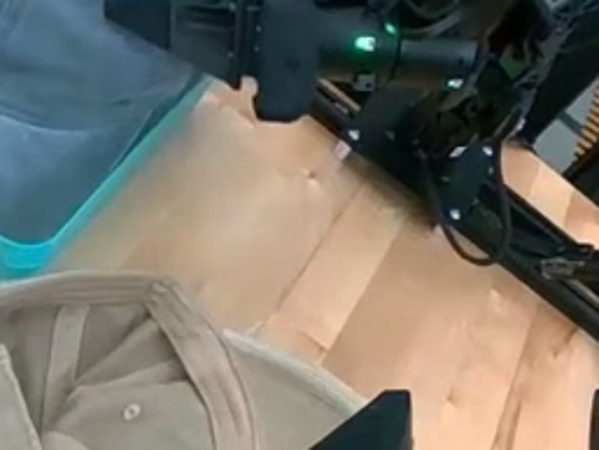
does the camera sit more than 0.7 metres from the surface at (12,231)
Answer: nope
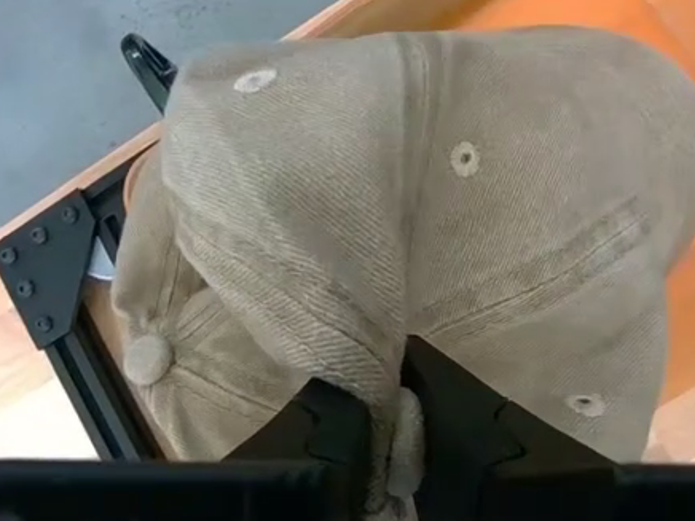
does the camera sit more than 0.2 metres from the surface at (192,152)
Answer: nope
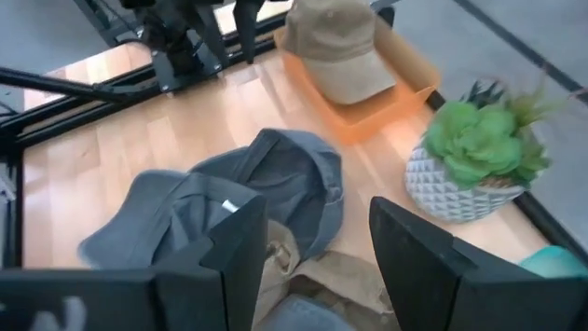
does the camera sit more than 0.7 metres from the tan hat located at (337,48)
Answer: nope
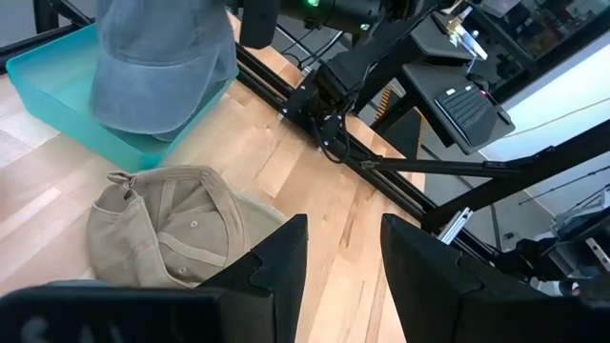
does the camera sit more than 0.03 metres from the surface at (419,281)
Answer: yep
